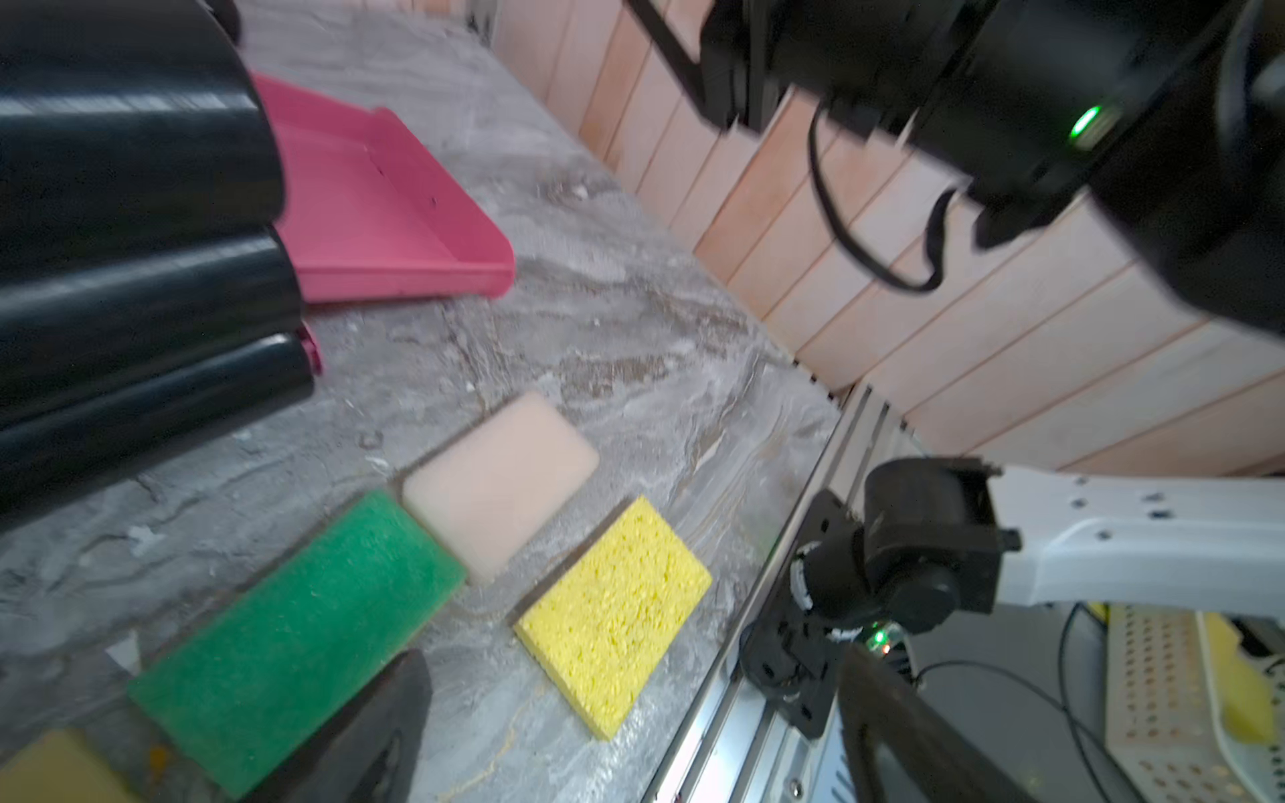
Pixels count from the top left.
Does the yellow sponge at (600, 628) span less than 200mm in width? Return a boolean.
true

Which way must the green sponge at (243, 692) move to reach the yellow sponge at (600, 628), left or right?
right

